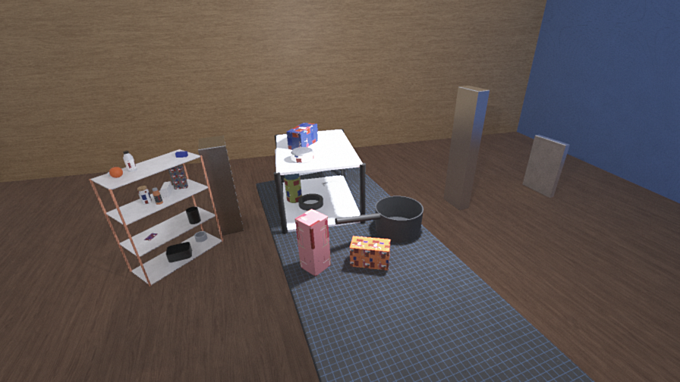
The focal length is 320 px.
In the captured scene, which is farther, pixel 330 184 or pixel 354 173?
pixel 354 173

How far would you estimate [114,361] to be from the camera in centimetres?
175.5

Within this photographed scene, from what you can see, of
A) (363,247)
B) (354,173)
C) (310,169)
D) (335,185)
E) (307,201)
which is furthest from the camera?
(354,173)

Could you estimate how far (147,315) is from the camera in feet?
6.648

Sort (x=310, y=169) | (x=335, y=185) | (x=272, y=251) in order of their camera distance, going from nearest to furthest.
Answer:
(x=310, y=169) < (x=335, y=185) < (x=272, y=251)

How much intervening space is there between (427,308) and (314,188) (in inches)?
31.18

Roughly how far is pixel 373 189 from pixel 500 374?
90.1 centimetres

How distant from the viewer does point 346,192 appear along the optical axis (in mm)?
1448

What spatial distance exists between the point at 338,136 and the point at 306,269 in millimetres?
645

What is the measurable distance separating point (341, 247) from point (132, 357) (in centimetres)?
151.2

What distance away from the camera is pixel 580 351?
5.609 ft

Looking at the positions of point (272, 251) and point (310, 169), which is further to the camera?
point (272, 251)

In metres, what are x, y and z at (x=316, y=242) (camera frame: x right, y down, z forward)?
(-0.068, 0.150, 0.942)

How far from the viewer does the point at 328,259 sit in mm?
1015

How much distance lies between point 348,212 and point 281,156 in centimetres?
34.4

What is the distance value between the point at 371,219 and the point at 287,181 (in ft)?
1.376

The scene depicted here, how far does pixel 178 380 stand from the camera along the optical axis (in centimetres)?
164.5

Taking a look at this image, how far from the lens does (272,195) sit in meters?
1.463

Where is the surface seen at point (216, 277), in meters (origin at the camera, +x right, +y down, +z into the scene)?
(-0.891, 0.622, 2.317)

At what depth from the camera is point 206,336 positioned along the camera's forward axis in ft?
6.142

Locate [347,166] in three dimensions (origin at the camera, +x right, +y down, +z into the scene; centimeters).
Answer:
(2.5, -8.6, 112.4)

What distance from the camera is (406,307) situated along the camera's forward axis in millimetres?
870
